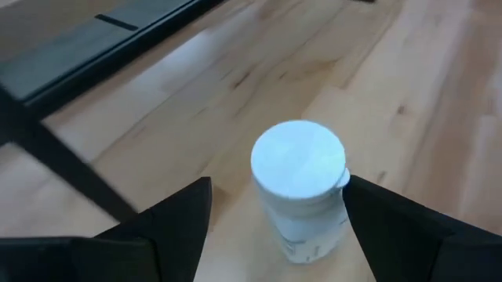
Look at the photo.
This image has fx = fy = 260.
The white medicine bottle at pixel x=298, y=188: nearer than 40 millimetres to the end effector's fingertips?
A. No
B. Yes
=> B. Yes
